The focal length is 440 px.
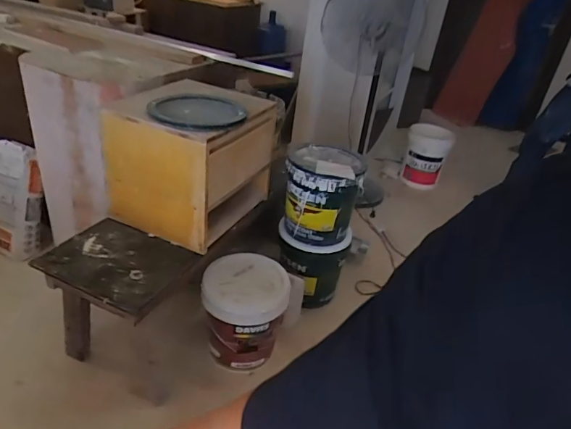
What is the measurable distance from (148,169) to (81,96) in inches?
17.87

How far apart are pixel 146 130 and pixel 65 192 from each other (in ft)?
2.439

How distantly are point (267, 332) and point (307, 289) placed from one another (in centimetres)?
32.9

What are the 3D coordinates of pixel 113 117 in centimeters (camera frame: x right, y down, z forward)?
(-53.1, -30.1, 135.3)

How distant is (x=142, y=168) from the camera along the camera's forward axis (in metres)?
1.415

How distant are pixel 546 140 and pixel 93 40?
8.192 feet

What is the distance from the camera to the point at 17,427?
1.310 meters

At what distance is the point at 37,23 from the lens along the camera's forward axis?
234.9 centimetres

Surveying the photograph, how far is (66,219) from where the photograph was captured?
1.919m

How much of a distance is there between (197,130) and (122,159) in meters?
0.348

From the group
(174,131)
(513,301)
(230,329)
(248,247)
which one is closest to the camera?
(513,301)

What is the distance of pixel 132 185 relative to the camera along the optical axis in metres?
1.471

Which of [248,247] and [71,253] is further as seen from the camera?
[248,247]

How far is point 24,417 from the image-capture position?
1326 mm

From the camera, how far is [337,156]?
163.6cm

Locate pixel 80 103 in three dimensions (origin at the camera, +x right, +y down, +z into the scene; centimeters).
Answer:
(-75.6, -40.7, 161.3)

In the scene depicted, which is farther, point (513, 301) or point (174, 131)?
point (174, 131)

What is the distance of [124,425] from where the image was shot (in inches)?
55.15

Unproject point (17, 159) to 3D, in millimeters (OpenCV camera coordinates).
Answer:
(-1158, -240, 1895)

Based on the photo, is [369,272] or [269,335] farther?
[369,272]

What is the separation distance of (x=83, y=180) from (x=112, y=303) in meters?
0.715

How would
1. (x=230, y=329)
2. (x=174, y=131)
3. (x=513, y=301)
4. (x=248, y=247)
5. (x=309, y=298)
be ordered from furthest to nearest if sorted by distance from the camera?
(x=248, y=247) > (x=309, y=298) > (x=230, y=329) > (x=174, y=131) > (x=513, y=301)

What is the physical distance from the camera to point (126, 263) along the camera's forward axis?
135.1 cm
